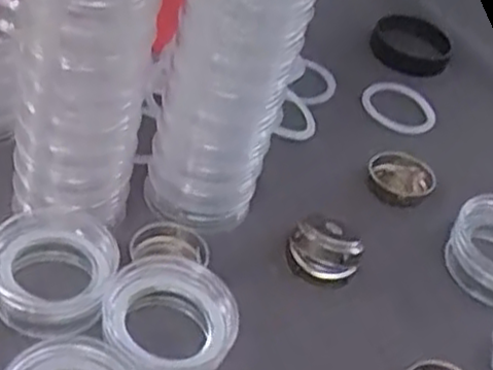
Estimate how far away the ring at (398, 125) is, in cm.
61.8
